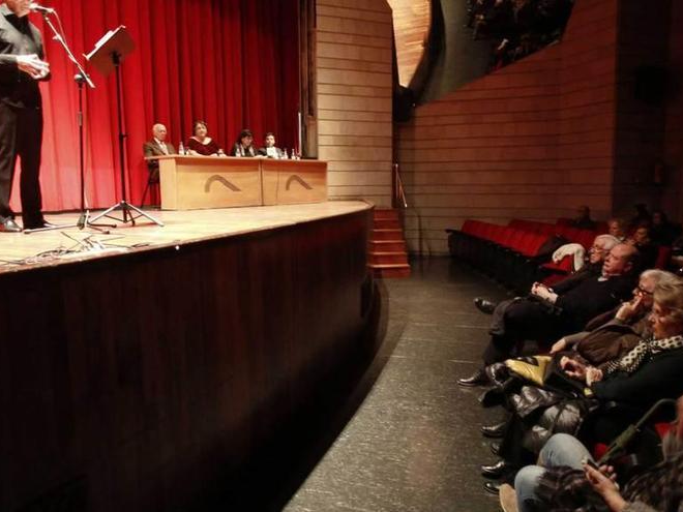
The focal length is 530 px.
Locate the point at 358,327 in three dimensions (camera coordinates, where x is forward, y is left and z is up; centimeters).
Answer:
(437, -14, -59)

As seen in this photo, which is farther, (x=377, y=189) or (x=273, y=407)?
(x=377, y=189)

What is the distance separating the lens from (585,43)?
28.2ft

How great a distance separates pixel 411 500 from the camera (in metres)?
2.24

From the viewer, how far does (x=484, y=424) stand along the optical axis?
2.93 metres

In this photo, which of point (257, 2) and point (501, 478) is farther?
point (257, 2)

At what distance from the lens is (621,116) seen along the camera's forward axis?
8.14 m

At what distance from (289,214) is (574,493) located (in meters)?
3.24

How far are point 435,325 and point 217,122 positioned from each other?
5000 mm

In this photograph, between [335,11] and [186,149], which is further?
[335,11]

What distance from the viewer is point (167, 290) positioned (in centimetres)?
191

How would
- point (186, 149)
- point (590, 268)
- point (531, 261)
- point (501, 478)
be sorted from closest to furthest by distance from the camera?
point (501, 478) → point (590, 268) → point (531, 261) → point (186, 149)

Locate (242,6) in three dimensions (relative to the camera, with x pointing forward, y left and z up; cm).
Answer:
(842, 156, 393)

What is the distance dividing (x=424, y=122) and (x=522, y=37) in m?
2.41

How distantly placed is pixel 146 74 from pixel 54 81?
1.45 m

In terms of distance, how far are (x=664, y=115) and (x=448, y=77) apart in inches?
168

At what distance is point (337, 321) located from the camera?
3.78 meters

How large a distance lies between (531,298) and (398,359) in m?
1.10

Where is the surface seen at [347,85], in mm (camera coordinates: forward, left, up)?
(9085, -99, 2912)

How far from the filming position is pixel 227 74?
326 inches

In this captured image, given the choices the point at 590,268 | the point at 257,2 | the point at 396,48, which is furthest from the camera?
the point at 396,48

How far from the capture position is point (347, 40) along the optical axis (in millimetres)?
8992

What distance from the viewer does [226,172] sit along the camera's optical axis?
19.3 feet
